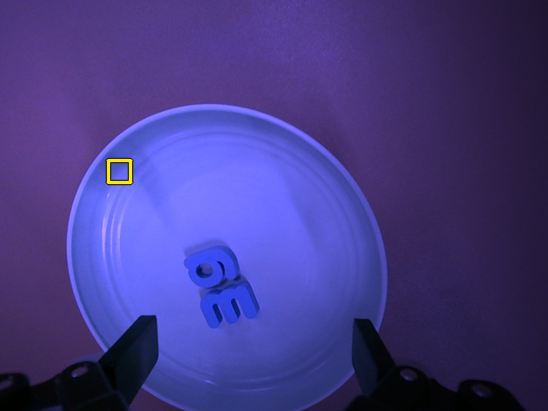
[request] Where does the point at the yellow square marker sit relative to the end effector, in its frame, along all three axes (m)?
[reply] Left: 0.089 meters, then up: 0.082 meters, then forward: 0.051 meters
